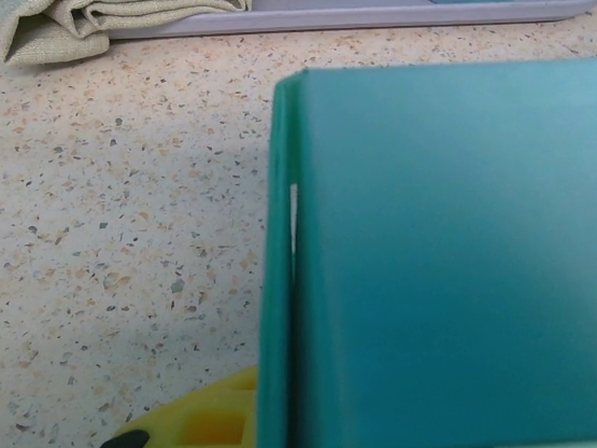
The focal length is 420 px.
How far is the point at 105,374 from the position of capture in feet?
0.408

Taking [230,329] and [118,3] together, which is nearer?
[230,329]

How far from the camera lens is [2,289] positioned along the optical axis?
5.45 inches

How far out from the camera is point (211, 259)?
5.72 inches

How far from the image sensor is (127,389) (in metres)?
0.122

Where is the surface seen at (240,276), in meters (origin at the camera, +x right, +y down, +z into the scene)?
(-0.020, 0.018, 0.142)

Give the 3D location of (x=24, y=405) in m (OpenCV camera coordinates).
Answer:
(-0.081, 0.053, 0.119)

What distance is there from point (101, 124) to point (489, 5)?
0.191m

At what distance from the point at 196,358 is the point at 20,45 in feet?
0.494

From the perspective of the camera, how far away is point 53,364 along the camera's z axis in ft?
0.412

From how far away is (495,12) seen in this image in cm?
20.9

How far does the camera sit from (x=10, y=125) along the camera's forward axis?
17.7 cm

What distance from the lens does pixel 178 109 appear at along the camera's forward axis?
0.600ft

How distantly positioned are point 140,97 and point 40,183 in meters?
0.057

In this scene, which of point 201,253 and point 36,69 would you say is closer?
point 201,253

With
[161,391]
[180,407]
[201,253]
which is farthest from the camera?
[201,253]

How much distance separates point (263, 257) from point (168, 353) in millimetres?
44

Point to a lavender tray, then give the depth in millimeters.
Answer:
(357, 0), 220 millimeters
